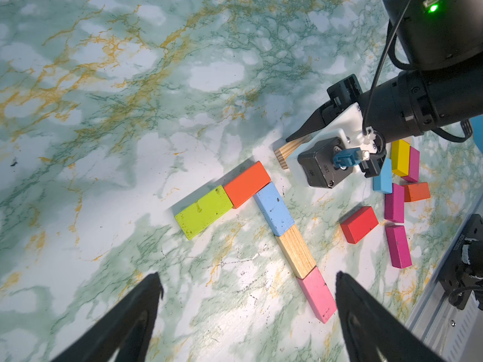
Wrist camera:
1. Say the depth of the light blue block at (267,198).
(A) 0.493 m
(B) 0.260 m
B
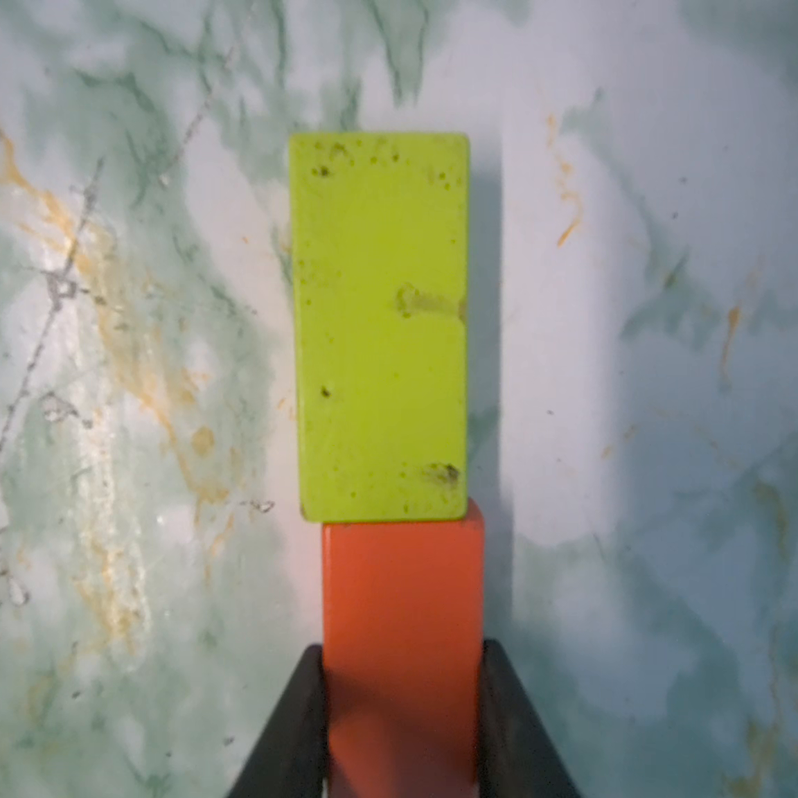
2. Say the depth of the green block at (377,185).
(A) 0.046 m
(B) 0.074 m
B
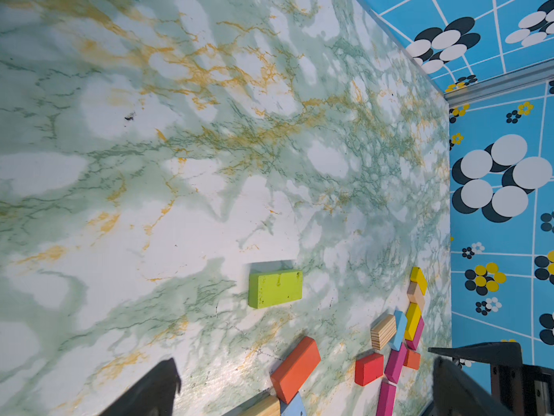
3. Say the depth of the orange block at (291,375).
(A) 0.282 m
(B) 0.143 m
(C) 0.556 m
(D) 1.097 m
A
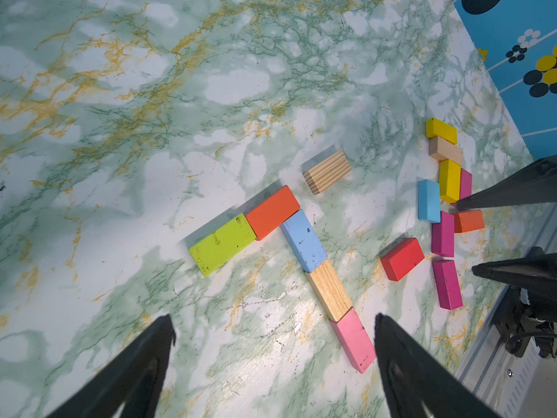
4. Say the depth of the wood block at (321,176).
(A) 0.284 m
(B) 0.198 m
A
